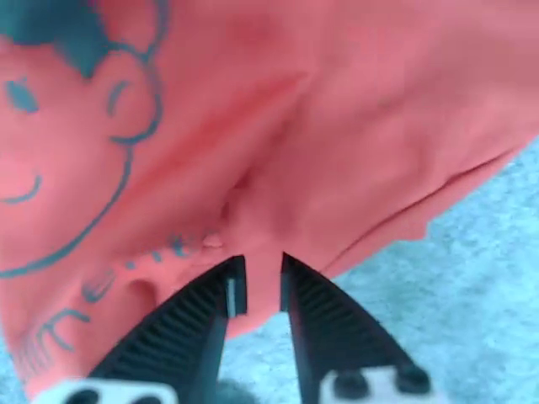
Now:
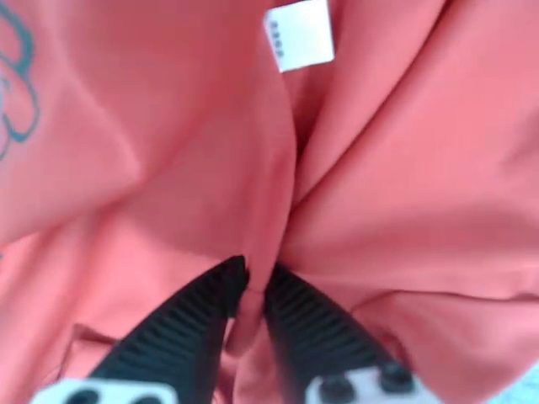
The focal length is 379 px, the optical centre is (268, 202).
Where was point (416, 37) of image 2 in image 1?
out of view
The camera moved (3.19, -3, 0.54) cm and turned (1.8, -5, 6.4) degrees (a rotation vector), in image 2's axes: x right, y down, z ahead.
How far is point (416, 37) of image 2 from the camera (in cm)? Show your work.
In image 1: out of view, so can't triangulate
Depth ≈ 10.0 cm
